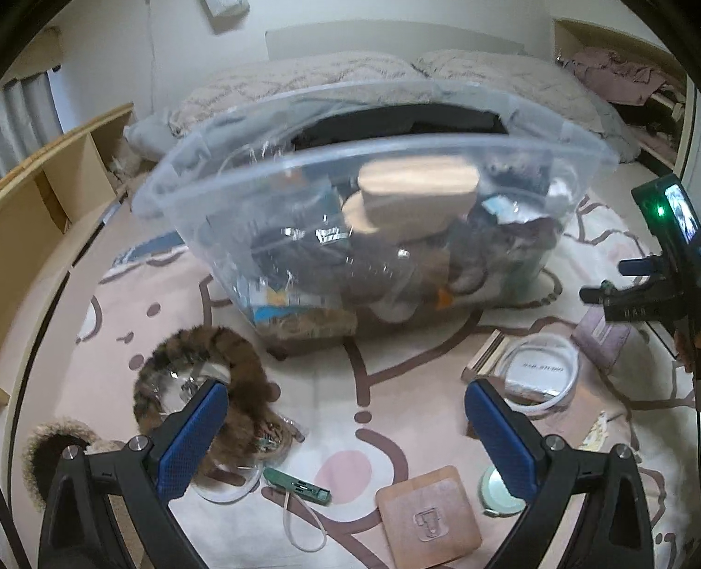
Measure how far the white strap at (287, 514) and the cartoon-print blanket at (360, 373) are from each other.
About 14 cm
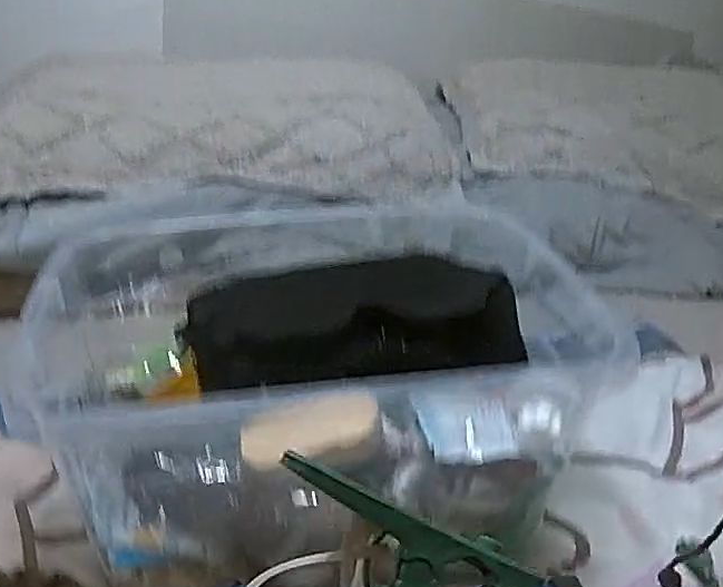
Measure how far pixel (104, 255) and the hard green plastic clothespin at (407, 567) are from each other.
About 47 cm
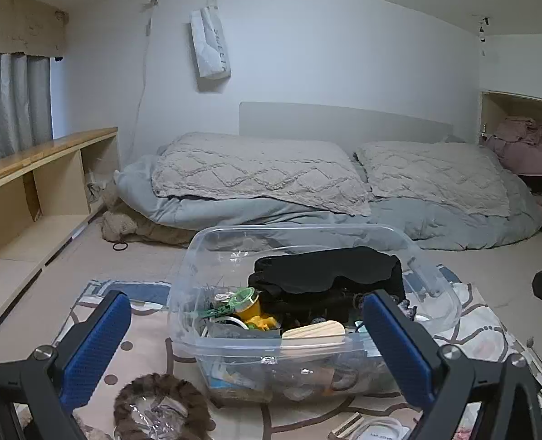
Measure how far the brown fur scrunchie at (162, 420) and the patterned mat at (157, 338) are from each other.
About 19 cm
